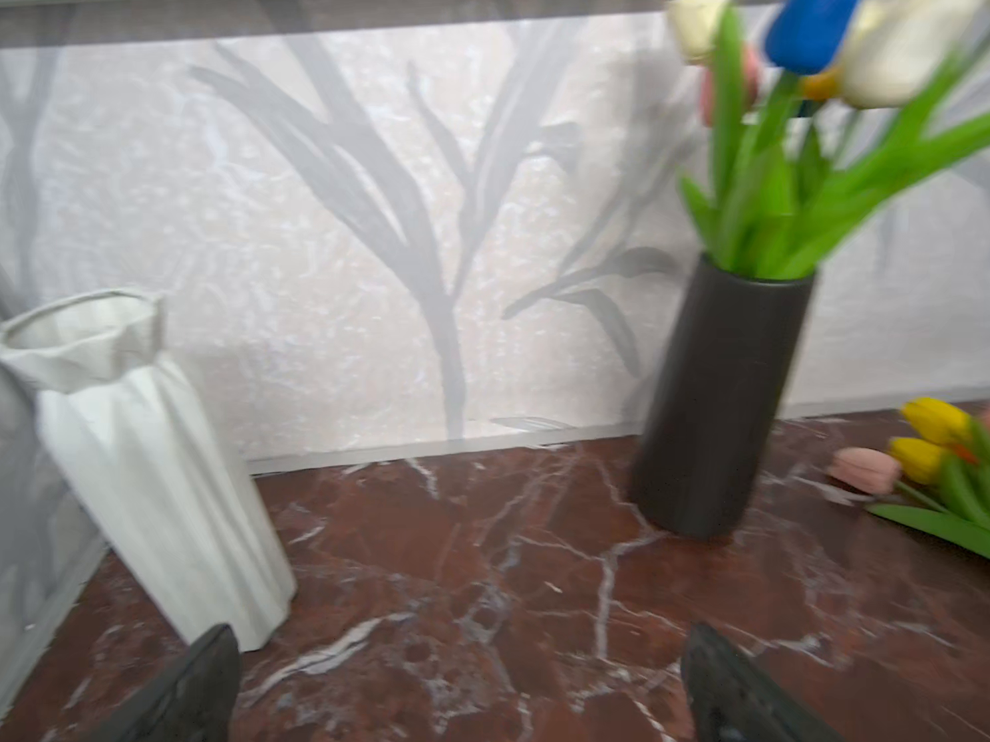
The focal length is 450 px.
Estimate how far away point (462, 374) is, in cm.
48.5
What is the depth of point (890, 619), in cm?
32.2
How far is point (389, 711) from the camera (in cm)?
29.6
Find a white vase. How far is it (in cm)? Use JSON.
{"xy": [154, 467], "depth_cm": 23.5}
